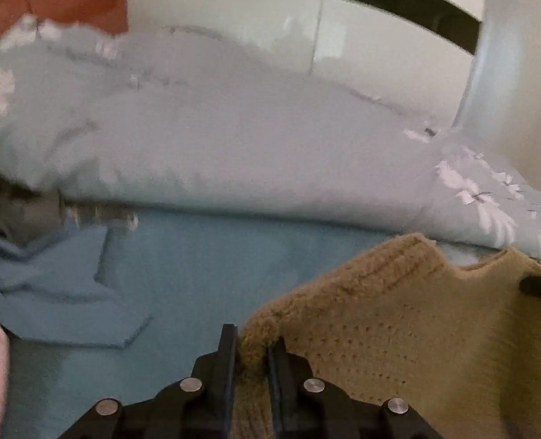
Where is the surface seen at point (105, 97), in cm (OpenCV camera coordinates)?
(-28.5, -23.2, 39.2)

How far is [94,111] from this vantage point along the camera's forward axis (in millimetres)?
364

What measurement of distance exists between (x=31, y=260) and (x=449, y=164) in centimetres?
77.0

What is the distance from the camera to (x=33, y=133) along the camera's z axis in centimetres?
27.4

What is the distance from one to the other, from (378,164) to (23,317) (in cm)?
51.0

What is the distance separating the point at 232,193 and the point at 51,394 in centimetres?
29.1

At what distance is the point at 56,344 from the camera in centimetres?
17.0

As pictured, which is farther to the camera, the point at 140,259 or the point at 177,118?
the point at 177,118

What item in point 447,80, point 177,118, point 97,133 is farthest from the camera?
point 447,80

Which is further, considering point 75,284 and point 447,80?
point 447,80

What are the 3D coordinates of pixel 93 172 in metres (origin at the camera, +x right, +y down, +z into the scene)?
(-0.228, -0.070, 0.301)

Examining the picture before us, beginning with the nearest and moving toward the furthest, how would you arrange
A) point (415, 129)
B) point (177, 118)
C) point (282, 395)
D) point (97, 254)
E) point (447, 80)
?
point (282, 395) → point (97, 254) → point (177, 118) → point (415, 129) → point (447, 80)

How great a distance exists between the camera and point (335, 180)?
0.362m

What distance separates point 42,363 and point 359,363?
0.254 metres

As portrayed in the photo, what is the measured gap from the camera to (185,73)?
598mm

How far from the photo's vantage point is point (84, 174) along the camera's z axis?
298 millimetres

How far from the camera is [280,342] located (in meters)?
0.095

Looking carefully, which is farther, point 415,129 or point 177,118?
point 415,129

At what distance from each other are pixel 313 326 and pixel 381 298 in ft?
0.113

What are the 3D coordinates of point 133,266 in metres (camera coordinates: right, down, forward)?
(-0.145, 0.047, 0.260)

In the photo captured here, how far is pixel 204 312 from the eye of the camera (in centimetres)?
23.5

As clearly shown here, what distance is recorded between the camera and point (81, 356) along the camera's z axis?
0.171m

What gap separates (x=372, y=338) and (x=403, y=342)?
0.025 m
